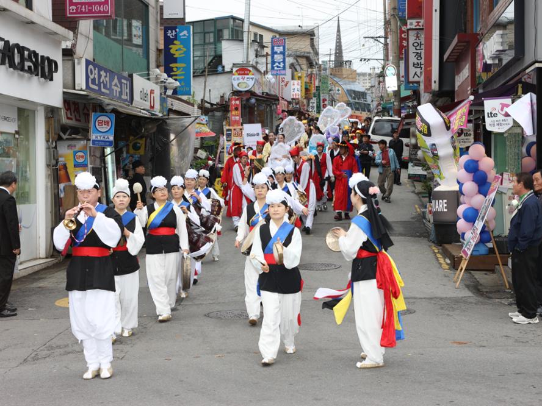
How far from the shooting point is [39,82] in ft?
43.5

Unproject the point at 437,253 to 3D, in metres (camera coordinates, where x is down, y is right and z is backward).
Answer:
(1.01, 3.30, -13.71)

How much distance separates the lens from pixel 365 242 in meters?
6.66

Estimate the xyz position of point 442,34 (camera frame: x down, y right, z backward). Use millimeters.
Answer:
(-4990, 5080, -20458)

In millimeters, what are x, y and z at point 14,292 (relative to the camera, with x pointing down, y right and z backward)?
(1457, -4183, -11228)

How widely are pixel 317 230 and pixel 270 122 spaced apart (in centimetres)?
2762

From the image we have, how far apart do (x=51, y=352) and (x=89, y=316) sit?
170 cm

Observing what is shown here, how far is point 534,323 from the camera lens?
8.52m

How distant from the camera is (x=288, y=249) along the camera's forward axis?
7.03 meters

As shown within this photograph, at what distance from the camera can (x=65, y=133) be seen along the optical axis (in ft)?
50.4

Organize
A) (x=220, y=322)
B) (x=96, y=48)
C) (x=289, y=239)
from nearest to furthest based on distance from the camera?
(x=289, y=239) < (x=220, y=322) < (x=96, y=48)

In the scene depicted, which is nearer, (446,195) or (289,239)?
(289,239)

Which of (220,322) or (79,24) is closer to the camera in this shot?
(220,322)

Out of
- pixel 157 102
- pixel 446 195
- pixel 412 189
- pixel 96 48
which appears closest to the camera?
pixel 446 195

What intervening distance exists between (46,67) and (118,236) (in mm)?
8361

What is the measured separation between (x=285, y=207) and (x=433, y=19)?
14.6 m

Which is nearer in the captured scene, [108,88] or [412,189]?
[108,88]

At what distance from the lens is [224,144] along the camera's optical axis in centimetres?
2674

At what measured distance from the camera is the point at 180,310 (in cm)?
979

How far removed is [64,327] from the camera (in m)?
8.88

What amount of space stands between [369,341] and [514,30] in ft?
21.7

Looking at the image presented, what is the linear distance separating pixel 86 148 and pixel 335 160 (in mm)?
6602

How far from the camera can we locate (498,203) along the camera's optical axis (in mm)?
12882
